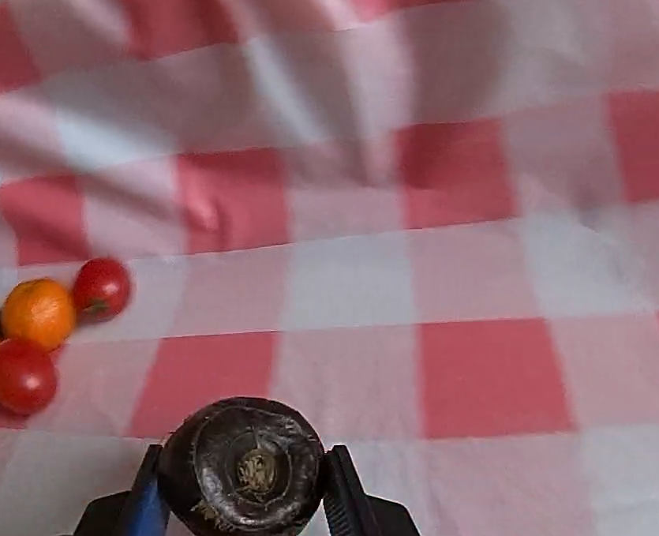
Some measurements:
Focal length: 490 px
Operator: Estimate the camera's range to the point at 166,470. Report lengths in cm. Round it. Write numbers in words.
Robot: nine centimetres
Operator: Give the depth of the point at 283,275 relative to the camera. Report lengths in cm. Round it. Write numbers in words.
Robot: twenty-three centimetres
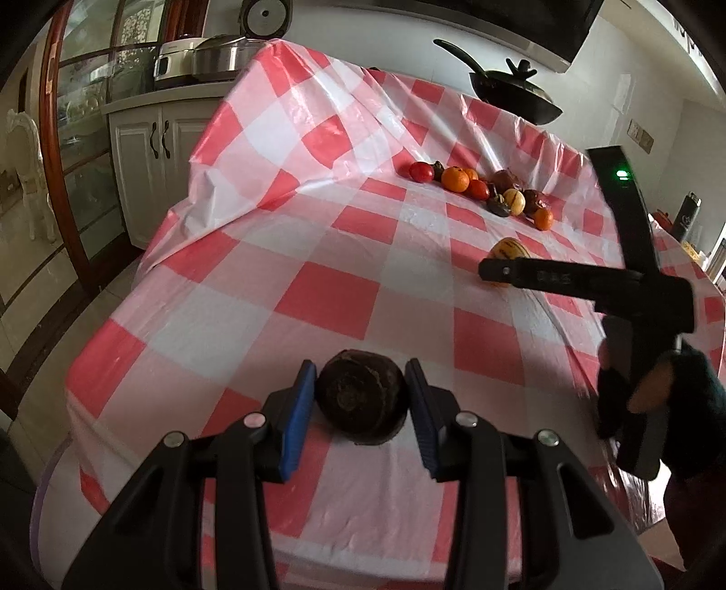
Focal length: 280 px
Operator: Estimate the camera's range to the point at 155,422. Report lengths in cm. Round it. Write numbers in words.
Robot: ten centimetres
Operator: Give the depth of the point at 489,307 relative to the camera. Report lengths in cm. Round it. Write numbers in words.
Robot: twenty-one centimetres
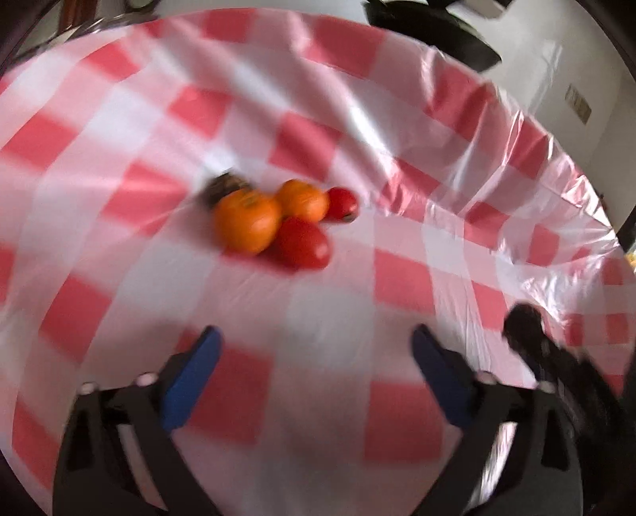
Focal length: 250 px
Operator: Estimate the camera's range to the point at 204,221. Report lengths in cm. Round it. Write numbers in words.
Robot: eighteen centimetres
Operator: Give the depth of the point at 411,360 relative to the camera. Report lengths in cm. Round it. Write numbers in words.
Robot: fifteen centimetres
